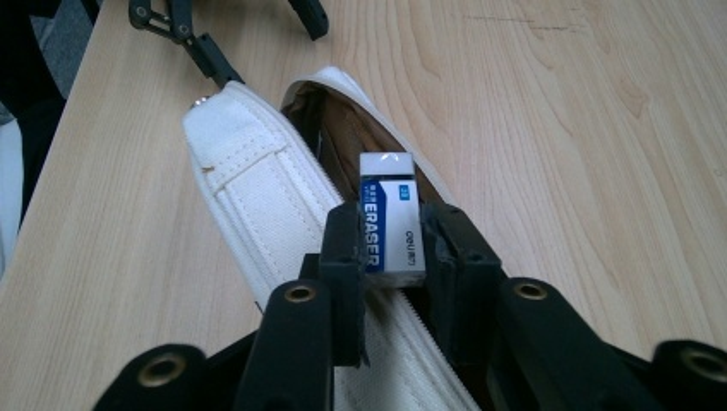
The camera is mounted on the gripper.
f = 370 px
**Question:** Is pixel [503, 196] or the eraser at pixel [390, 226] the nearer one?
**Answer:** the eraser at pixel [390, 226]

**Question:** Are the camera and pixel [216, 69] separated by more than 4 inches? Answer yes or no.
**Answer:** yes

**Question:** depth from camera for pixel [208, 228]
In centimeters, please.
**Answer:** 22.0 centimeters

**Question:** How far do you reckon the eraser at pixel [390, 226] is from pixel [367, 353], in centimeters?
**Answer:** 3.2 centimeters

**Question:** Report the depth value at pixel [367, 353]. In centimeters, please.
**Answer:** 8.6 centimeters

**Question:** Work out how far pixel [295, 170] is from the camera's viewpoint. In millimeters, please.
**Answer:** 126 millimeters

